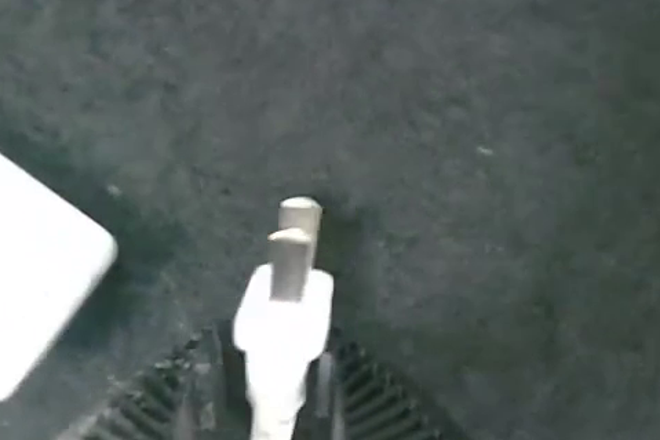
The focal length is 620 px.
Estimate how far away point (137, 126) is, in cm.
10.5
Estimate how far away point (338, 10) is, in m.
0.101
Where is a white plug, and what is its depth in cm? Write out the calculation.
Location: (284, 315)
Opposite edges: (234, 320), (322, 351)
Size in pixels = sqrt((322 - 234)**2 + (351 - 320)**2) = 93 px
Actual size ~ 1.6 cm
Distance from the camera = focal length * actual size / size in pixels = 620 * 1.6 / 93 = 10.7 cm
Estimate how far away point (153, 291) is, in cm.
11.5
